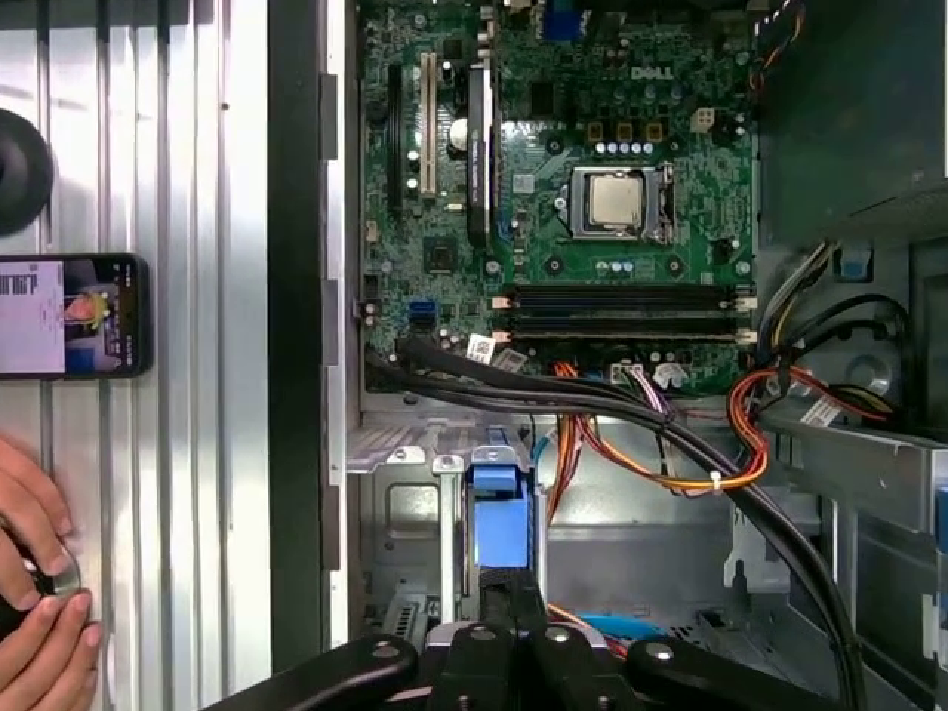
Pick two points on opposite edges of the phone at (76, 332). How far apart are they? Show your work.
True size ≈ 7.7 cm
Endpoints: (76, 255), (76, 376)
Apparent size = 376 − 255 = 121 px
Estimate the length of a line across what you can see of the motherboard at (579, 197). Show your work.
True size ≈ 24.5 cm
Endpoints: (363, 197), (754, 197)
Apparent size = 754 − 363 = 391 px
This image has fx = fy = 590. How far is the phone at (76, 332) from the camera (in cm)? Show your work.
Depth = focal length × true size / apparent size = 590 × 7.7 / 121 = 37.5 cm
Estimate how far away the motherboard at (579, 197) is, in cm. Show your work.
Depth = focal length × true size / apparent size = 590 × 24.5 / 391 = 37.0 cm
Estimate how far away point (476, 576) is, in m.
0.232
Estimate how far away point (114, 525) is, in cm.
38.6
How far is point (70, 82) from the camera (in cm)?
38.1
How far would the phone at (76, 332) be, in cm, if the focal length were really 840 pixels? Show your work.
Depth = focal length × true size / apparent size = 840 × 7.7 / 121 = 53.5 cm
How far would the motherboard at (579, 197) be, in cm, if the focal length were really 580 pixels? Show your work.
Depth = focal length × true size / apparent size = 580 × 24.5 / 391 = 36.3 cm
